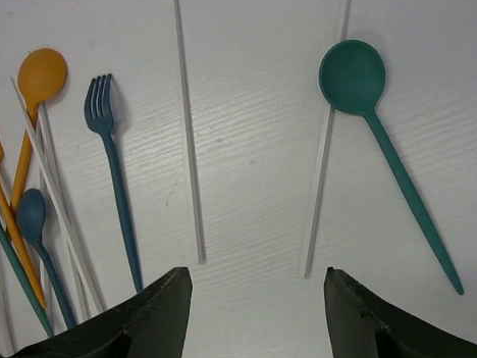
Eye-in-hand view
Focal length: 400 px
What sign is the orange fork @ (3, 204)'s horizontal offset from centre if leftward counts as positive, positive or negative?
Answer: positive
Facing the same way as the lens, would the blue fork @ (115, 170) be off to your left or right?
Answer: left
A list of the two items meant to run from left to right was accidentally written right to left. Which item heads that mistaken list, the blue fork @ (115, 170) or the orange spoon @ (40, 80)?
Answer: the blue fork
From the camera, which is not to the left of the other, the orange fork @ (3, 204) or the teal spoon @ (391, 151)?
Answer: the teal spoon
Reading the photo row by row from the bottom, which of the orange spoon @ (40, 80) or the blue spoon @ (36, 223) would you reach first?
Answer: the blue spoon
